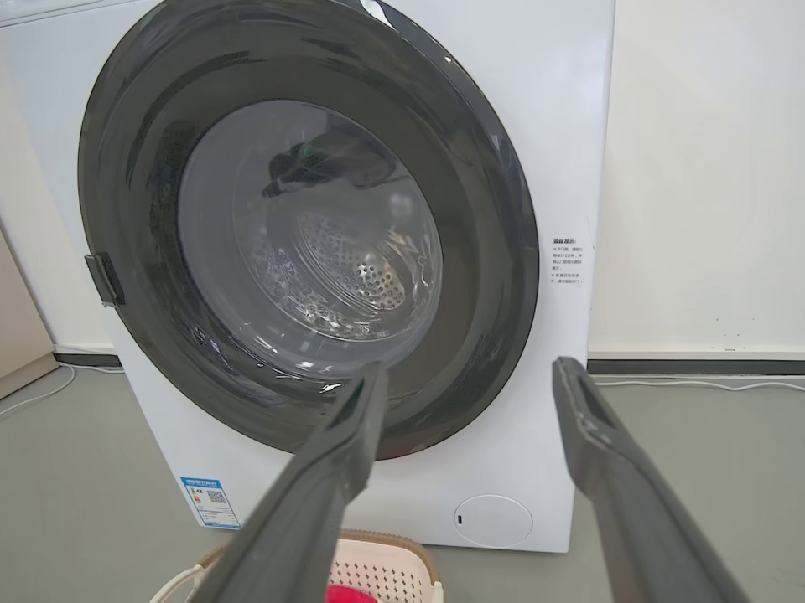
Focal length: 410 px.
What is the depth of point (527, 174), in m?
0.390
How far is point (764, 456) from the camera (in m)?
0.793
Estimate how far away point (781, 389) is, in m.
1.000
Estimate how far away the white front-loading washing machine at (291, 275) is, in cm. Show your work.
True size ~ 54.6 cm
Opposite edges: (91, 275), (591, 275)
Size in pixels = 591 - 91 = 500 px
Distance = focal length * true size / size in pixels = 410 * 54.6 / 500 = 44.8 cm
